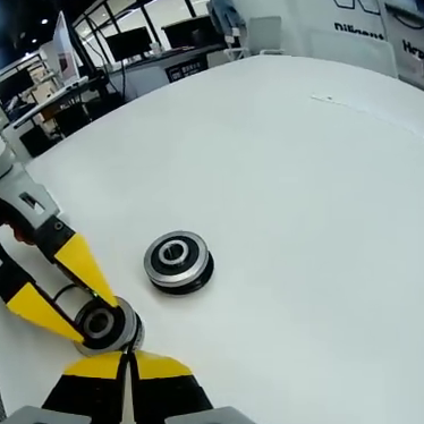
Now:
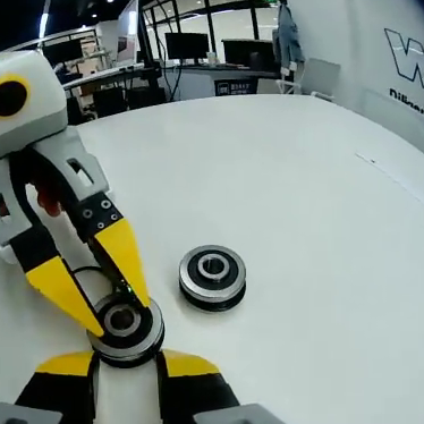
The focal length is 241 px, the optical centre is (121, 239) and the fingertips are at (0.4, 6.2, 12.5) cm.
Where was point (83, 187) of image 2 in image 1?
[37, 216]
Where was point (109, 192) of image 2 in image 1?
[60, 213]
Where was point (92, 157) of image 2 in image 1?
[40, 186]
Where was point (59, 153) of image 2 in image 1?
[12, 191]
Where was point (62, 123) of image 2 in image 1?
[7, 164]
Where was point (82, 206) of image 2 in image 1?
[39, 234]
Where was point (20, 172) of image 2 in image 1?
out of view
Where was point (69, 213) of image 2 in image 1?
[34, 242]
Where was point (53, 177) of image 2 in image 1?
[12, 214]
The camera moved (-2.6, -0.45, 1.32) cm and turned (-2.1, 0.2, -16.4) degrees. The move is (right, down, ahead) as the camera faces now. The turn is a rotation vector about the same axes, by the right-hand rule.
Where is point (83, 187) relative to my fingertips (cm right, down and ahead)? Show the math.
In image 1: (37, 216)
Lens distortion: too large to triangulate
Depth by eye ≈ 13.6 cm
Right of the camera = (x - centre x) × depth / focal length = (83 - 121) × 13.6 / 241 = -2.1 cm
Down from the camera = (y - centre y) × depth / focal length = (187 - 239) × 13.6 / 241 = -2.9 cm
Offset = (right, down, depth) - fingertips = (-2.1, -2.9, 13.6) - (0.4, 6.2, 12.5) = (-2.5, -9.1, 1.1) cm
If I closed now, would that point be between the fingertips? no
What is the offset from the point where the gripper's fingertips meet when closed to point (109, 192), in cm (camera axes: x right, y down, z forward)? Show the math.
In image 1: (60, 213)
Lens distortion: small
Corrected for the turn = (60, 213) rotated by (2.1, -0.2, 16.4) degrees = (70, 188)
Disparity in x = 70 - 109 = -39 px
Pixels from centre = 70 - 121 = -51 px
Depth = (focal length × move right - pixels from centre × move ahead) / disparity = (241 × (-2.6) - (-51) × 1.32) / (-39) = (-626.6 - (-67.32)) / (-39) = -559.28 / (-39) = 14.3 cm
Right of the camera = (x - centre x) × depth / focal length = (109 - 121) × 14.3 / 241 = -0.7 cm
Down from the camera = (y - centre y) × depth / focal length = (192 - 239) × 14.3 / 241 = -2.8 cm
Offset = (right, down, depth) - fingertips = (-0.7, -2.8, 14.3) - (0.4, 6.2, 12.5) = (-1.1, -9.0, 1.8) cm
If I closed now, would that point be between the fingertips? no
